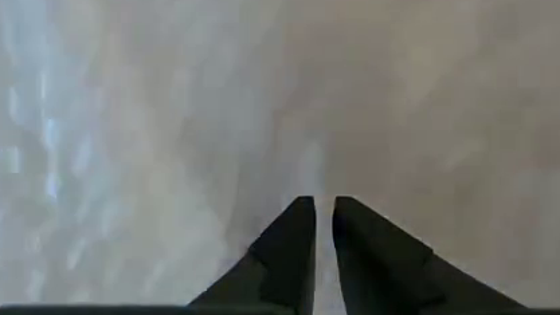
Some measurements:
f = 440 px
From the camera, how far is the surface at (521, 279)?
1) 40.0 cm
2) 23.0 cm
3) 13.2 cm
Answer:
3)
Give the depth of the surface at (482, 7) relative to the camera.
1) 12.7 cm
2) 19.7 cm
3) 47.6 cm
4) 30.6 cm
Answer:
1)
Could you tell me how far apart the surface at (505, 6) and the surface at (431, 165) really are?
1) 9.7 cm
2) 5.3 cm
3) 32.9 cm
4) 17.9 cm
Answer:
2)
